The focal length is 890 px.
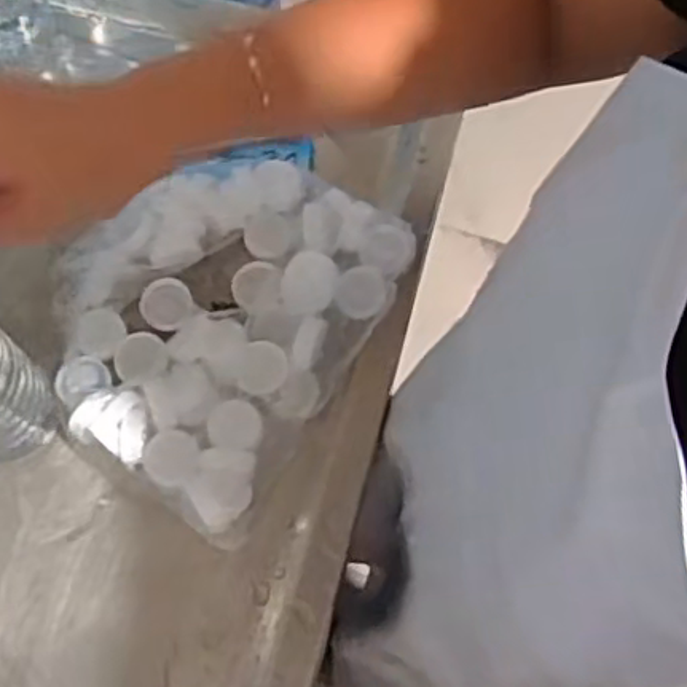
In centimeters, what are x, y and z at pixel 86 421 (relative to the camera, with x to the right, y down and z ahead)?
(-14.4, 4.4, 50.1)

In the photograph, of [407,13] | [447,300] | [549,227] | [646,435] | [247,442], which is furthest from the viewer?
[447,300]

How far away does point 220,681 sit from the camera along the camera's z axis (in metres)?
0.486

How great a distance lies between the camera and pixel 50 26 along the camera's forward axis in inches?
23.78

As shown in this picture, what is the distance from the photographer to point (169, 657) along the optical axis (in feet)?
1.613

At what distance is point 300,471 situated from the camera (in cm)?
52.0

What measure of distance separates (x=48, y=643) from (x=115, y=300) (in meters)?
0.198

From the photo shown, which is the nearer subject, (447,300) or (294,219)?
(294,219)

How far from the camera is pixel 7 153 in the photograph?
319 mm

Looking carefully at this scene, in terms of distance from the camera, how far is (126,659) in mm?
491

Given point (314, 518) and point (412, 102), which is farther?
point (314, 518)

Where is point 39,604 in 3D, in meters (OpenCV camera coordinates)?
(-0.169, 0.145, 0.498)

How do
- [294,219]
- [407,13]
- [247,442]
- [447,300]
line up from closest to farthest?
[407,13], [247,442], [294,219], [447,300]

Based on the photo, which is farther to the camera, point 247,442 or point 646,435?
point 247,442

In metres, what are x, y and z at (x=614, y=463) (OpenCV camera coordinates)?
(0.076, 0.034, 0.252)

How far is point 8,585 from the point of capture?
19.76 inches

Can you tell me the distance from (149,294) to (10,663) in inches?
8.70

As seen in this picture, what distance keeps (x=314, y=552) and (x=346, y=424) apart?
76 mm

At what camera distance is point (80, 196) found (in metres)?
0.335

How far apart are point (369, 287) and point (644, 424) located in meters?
0.316

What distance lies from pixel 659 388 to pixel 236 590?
0.327 metres

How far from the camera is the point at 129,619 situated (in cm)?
49.7

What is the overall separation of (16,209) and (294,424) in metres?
0.238
